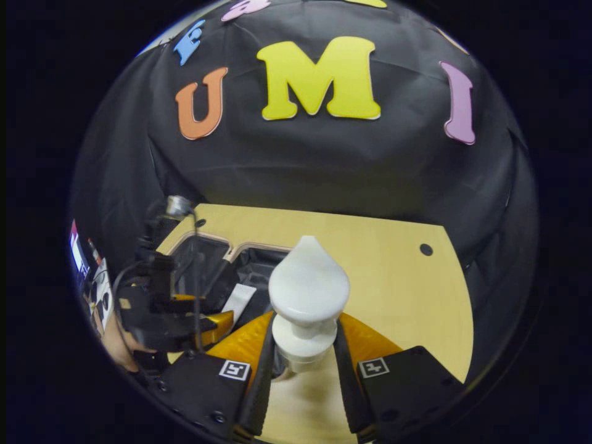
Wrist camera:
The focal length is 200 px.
the spot at pixel <382, 227> distance from viewpoint (cm) = 60.9
the spot at pixel <446, 193> distance from viewpoint (cm) = 55.4
the spot at pixel <330, 90> distance from viewpoint (cm) = 46.6
the spot at pixel <427, 279> distance from viewpoint (cm) = 42.1
